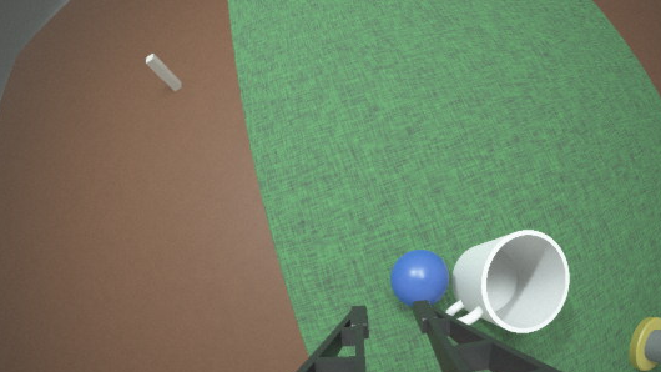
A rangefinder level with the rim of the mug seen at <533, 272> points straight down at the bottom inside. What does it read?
approximately 4.5 inches
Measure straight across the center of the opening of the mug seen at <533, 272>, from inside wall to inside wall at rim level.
approximately 3.4 inches
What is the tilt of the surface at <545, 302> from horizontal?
approximately 90°
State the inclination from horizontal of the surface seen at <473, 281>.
approximately 89°
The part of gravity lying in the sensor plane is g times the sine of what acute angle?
approximately 19°
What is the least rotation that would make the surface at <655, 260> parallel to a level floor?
approximately 0°
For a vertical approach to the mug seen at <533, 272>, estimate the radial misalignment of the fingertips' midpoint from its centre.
approximately 5.2 inches
